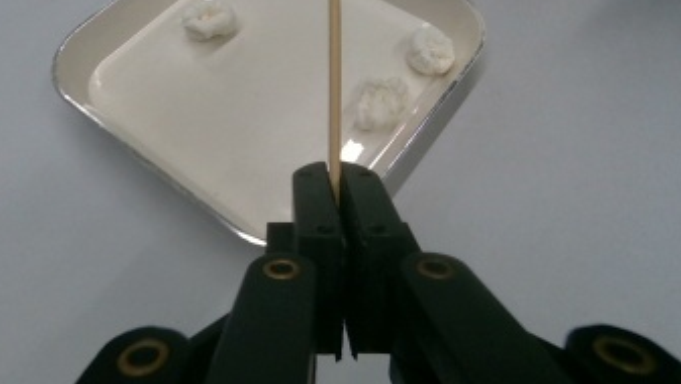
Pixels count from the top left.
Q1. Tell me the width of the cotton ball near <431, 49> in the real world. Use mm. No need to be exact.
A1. 22mm

